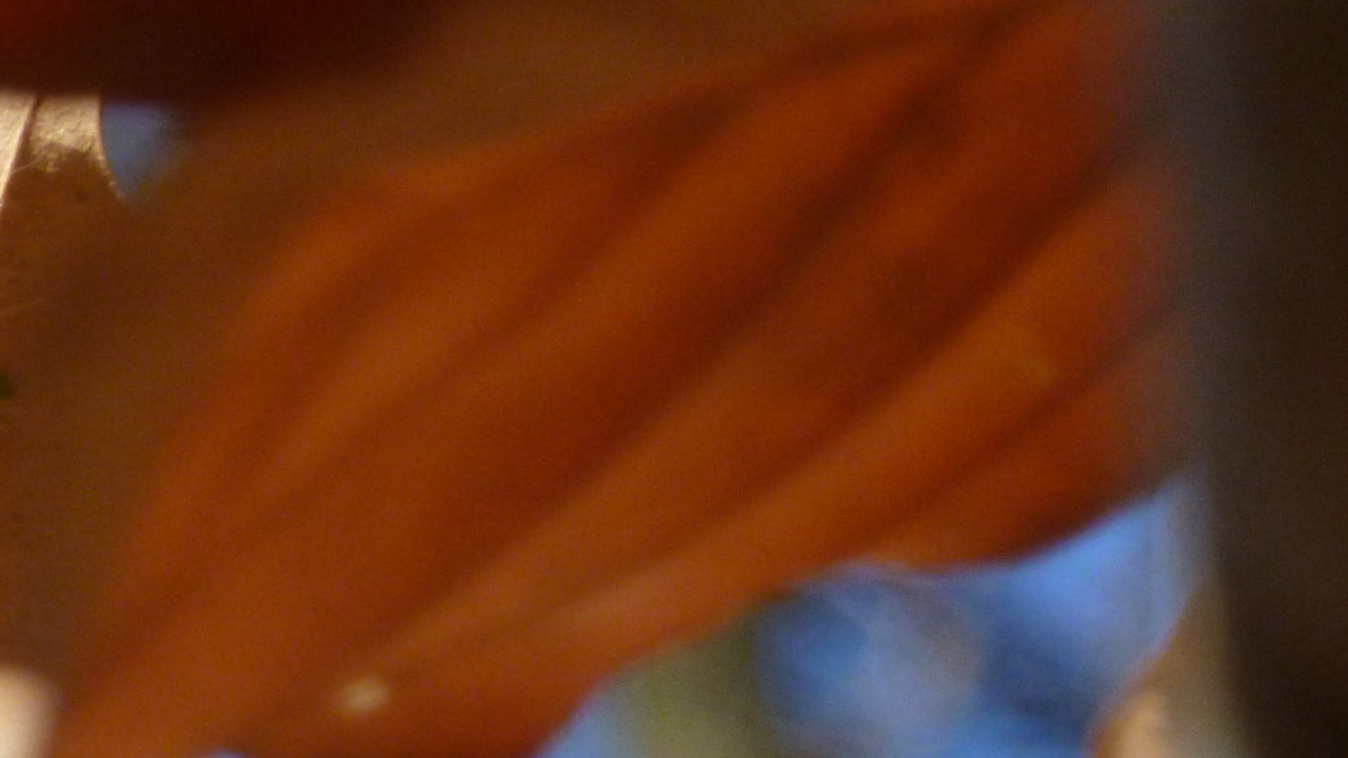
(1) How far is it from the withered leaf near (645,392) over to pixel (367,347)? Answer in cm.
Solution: 1.7cm
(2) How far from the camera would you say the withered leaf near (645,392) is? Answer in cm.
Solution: 11.4cm
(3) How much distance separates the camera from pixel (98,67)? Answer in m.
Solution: 0.098m
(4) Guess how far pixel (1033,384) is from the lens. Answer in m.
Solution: 0.126m
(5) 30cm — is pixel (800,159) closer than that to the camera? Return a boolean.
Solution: True
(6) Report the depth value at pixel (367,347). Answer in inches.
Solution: 4.0in
